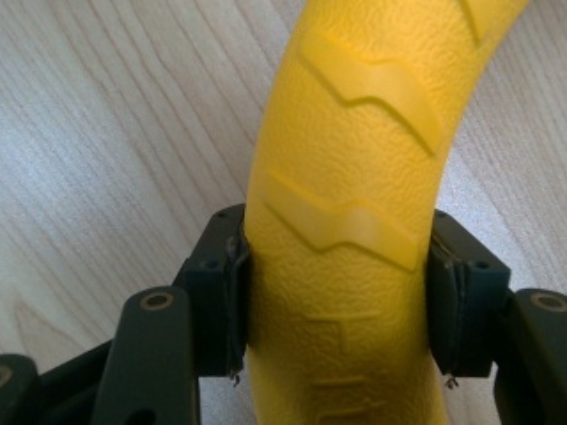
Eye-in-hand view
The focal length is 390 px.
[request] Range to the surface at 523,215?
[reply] Somewhere near 0.109 m.
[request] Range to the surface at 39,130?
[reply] Somewhere near 0.115 m.
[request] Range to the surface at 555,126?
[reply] Somewhere near 0.106 m.
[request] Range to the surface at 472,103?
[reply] Somewhere near 0.107 m.
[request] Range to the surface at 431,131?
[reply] Somewhere near 0.060 m.
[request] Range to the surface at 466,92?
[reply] Somewhere near 0.064 m.
